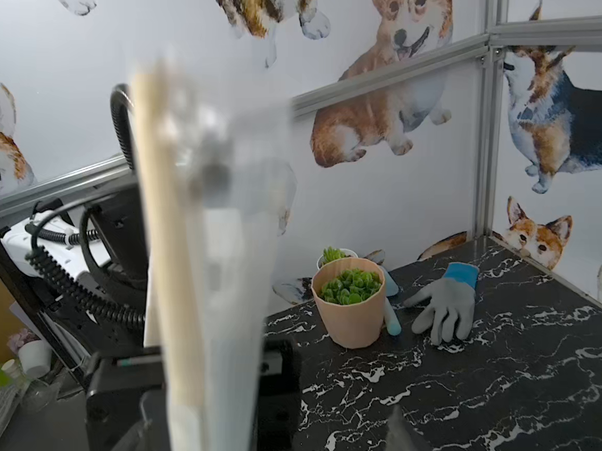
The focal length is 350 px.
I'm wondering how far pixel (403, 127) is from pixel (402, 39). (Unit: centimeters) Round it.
16
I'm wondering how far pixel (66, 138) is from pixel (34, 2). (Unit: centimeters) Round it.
19
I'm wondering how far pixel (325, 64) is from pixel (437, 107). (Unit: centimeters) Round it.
27
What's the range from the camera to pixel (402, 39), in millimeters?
701
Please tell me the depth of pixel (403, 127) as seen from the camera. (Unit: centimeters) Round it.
77
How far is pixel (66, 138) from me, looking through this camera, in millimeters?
581
